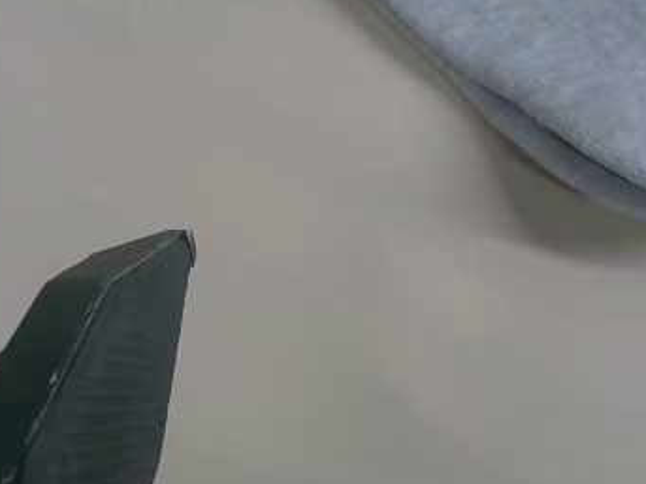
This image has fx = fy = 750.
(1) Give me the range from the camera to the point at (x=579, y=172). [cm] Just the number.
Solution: 20
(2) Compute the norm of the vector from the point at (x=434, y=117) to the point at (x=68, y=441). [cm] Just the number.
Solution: 18
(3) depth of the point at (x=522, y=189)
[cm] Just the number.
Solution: 21
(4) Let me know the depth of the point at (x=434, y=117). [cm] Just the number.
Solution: 22
